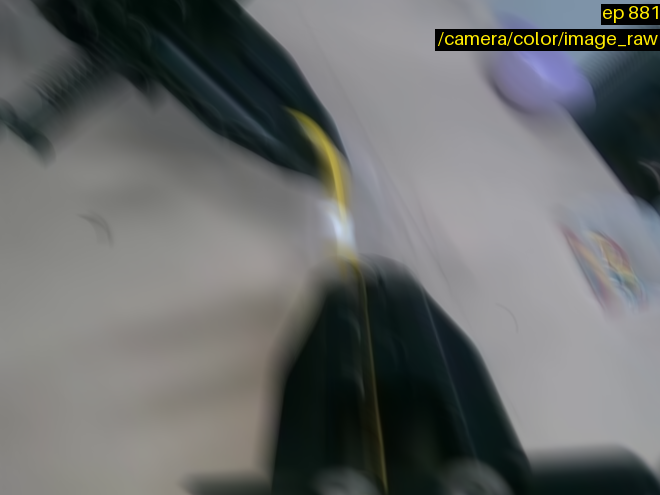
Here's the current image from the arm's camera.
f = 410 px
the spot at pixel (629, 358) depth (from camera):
35.6 centimetres
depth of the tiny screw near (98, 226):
19.2 centimetres
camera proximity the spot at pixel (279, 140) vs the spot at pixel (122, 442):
The spot at pixel (279, 140)
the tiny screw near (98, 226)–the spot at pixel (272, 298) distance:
9.2 centimetres
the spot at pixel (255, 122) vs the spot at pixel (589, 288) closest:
The spot at pixel (255, 122)
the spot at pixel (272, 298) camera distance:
21.7 centimetres
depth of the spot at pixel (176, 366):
18.0 centimetres
